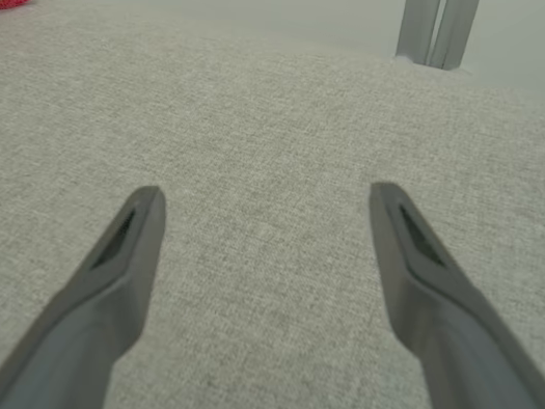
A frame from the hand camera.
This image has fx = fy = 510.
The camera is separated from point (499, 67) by 56.4 cm.
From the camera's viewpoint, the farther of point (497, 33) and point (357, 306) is point (497, 33).
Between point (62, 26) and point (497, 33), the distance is 44.7 cm.
